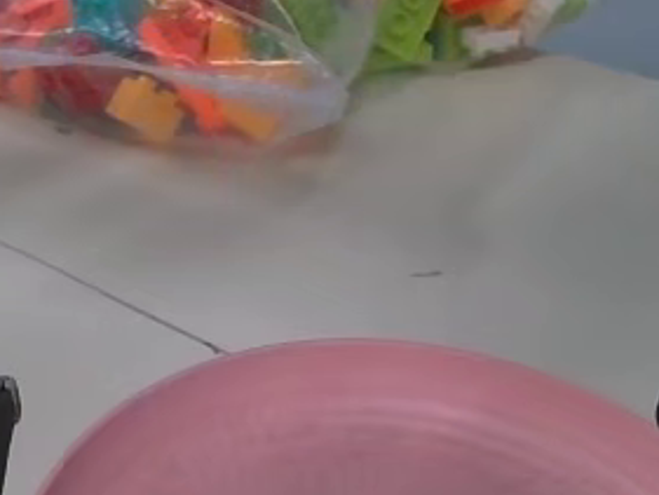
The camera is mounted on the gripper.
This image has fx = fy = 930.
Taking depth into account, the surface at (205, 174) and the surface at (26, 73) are 4.4 in apart.
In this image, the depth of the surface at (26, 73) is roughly 18.0 in.
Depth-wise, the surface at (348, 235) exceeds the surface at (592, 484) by 5.5 in.
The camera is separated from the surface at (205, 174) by 16.8 in.
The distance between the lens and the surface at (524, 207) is 17.5 in.
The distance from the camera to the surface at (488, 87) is 22.4 in.
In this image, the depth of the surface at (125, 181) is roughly 16.4 in.
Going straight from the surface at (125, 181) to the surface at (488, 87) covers 9.7 in.
